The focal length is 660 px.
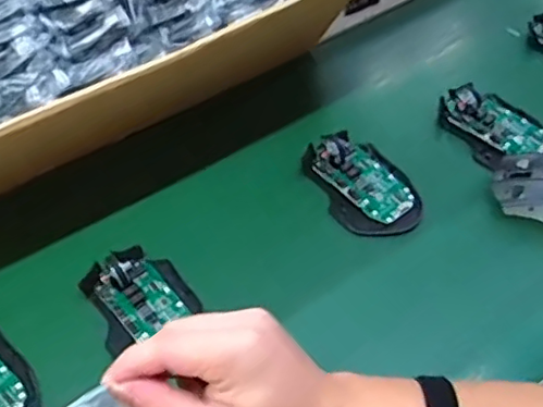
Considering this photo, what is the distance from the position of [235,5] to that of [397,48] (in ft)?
2.676

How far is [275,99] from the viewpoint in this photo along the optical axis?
0.678 metres

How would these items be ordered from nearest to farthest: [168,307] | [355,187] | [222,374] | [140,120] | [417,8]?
[222,374] < [168,307] < [355,187] < [140,120] < [417,8]

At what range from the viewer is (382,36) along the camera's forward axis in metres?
1.368

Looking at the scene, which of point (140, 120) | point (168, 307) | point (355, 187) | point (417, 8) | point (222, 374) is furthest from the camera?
point (417, 8)

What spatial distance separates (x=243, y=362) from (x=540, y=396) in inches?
7.15

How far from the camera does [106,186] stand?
2.336 ft

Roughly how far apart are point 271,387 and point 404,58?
1.150m

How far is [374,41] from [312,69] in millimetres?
744

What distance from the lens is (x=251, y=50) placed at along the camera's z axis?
24.15 inches

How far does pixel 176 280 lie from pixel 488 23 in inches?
36.79

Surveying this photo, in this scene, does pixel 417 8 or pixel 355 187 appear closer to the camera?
pixel 355 187

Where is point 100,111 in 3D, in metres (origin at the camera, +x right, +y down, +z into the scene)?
(-0.154, -0.082, 0.614)

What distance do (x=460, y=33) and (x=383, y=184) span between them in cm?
82.0

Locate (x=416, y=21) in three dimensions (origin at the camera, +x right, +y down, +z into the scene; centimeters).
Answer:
(28.3, -35.4, 129.6)

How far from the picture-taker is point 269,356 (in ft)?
1.141

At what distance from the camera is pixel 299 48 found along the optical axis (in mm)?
629

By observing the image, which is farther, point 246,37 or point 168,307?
point 246,37

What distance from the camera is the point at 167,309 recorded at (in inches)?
19.83

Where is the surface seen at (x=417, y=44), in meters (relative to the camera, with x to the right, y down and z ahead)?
(0.296, -0.322, 1.344)

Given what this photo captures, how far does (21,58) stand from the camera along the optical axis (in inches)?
22.73

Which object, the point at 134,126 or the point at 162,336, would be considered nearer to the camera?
the point at 162,336

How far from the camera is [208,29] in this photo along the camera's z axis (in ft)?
2.033
